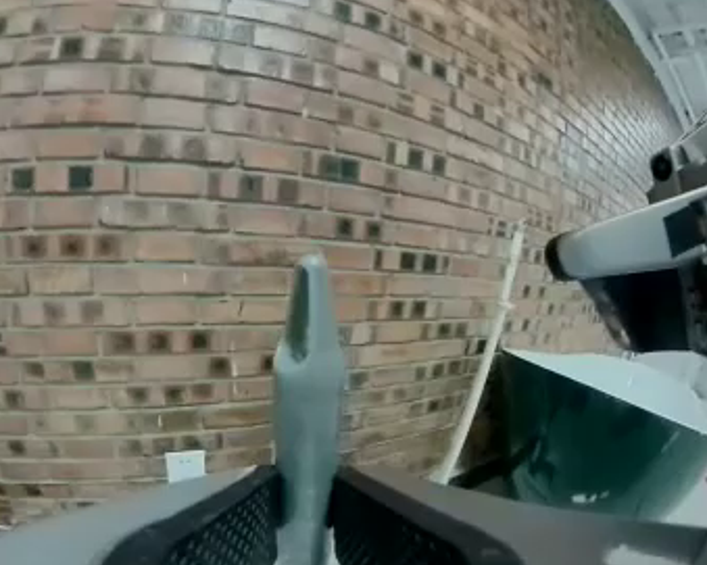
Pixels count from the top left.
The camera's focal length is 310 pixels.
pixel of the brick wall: <151, 105>
